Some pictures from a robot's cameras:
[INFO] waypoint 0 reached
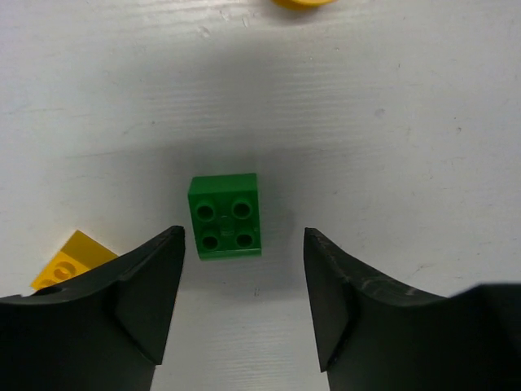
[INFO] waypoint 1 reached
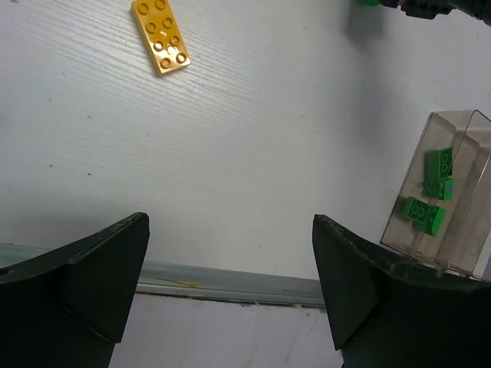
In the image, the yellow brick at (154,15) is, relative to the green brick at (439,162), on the left.
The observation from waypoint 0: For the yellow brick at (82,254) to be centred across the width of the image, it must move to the right.
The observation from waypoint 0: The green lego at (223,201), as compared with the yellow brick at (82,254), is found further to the right in the image.
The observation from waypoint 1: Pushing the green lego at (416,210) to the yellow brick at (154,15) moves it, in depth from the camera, closer
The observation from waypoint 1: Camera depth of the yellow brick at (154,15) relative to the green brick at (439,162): closer.
